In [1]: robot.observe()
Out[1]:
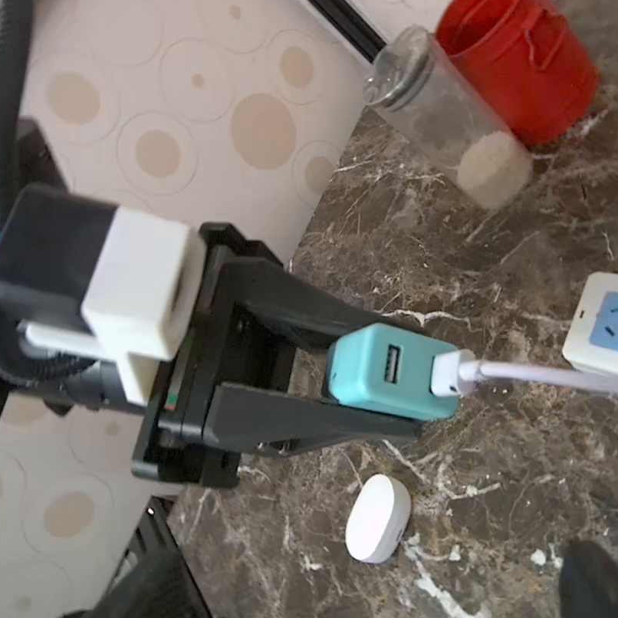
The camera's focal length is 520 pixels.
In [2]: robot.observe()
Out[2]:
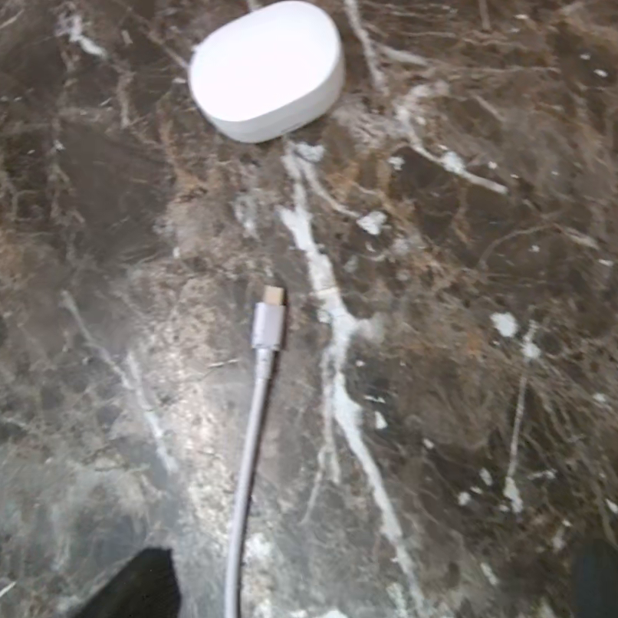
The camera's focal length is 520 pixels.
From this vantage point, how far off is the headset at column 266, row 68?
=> 19.5 centimetres
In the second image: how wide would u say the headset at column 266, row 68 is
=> 5.9 centimetres
